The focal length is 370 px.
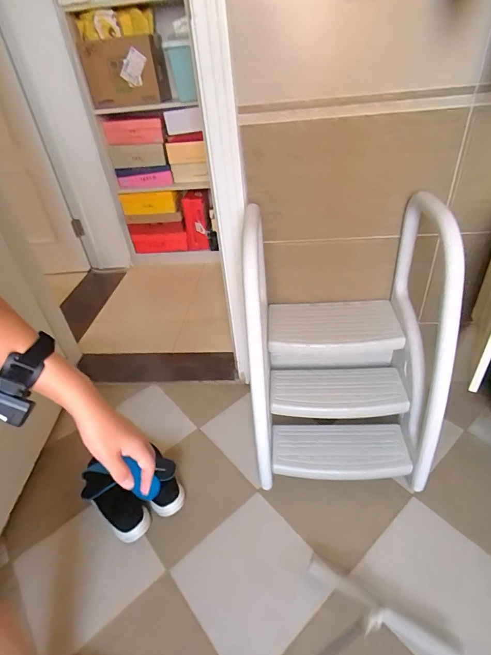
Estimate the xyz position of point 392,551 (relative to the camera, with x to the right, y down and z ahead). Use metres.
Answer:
(0.347, 0.529, 0.868)

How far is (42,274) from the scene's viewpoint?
189.1cm

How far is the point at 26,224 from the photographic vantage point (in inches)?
75.97

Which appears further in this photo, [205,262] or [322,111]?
[205,262]

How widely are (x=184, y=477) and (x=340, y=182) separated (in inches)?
36.21

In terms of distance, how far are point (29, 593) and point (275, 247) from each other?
1.06m

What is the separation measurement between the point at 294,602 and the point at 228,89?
112.0 cm

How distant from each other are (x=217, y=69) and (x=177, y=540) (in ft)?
3.72

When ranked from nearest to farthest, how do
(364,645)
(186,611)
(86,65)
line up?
(364,645)
(186,611)
(86,65)

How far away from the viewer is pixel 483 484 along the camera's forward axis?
3.230ft

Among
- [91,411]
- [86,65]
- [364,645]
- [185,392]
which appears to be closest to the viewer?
[91,411]

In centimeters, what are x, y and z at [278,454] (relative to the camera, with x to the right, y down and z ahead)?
(8.9, 34.2, 99.1)

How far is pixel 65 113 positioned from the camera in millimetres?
1754

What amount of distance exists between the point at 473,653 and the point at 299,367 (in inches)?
27.22

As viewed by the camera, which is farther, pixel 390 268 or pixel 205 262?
pixel 205 262

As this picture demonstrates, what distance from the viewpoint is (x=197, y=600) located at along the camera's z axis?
842 mm

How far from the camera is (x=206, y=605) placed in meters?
0.83

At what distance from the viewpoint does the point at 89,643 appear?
78.5cm

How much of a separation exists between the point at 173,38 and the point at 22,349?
5.500ft

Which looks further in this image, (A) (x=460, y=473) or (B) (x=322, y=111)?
(A) (x=460, y=473)

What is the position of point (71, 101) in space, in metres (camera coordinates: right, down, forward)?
(-0.817, -1.057, 1.721)

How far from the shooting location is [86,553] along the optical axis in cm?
94.6

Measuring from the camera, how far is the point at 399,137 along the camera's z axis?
0.83m
